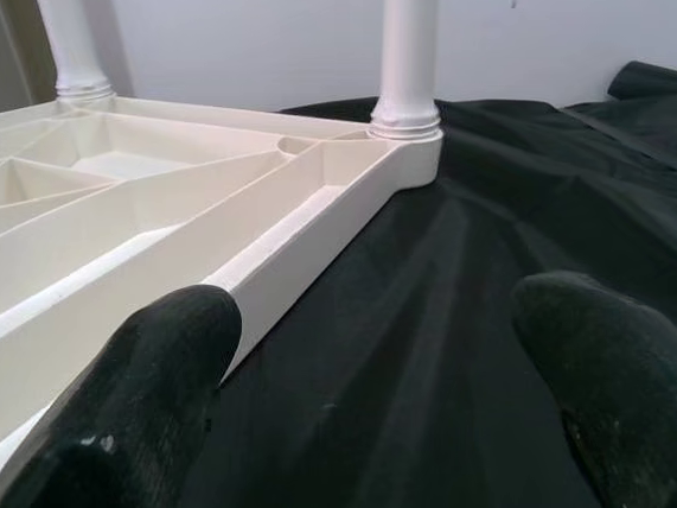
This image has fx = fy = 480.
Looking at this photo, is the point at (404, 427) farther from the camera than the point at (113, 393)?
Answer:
Yes
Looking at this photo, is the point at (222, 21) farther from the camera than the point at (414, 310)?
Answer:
Yes
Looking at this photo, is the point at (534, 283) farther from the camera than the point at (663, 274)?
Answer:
No
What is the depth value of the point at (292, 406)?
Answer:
About 166 millimeters.
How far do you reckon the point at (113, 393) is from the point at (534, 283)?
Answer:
That's roughly 77 millimeters.
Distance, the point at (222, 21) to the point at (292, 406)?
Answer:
It's about 429 millimeters.
